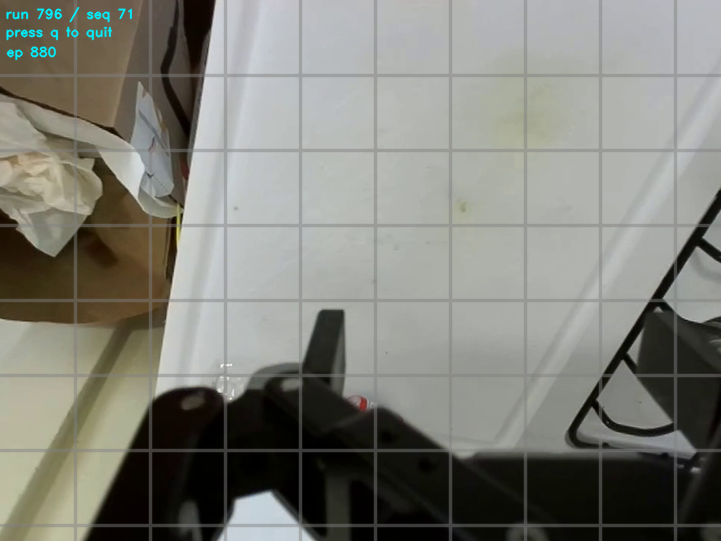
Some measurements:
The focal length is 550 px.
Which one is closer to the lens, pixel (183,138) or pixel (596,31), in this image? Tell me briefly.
pixel (596,31)
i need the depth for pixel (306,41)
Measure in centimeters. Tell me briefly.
Roughly 28.5 centimeters.
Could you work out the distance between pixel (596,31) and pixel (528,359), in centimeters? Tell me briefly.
~22.4 centimeters
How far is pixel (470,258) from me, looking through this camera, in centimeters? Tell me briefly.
Somewhere near 35.4 centimeters.
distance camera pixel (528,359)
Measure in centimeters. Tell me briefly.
Depth: 40.2 centimeters.
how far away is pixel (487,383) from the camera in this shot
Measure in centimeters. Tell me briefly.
Maybe 41.2 centimeters.
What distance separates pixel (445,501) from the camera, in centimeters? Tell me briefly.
Maybe 7.5 centimeters.
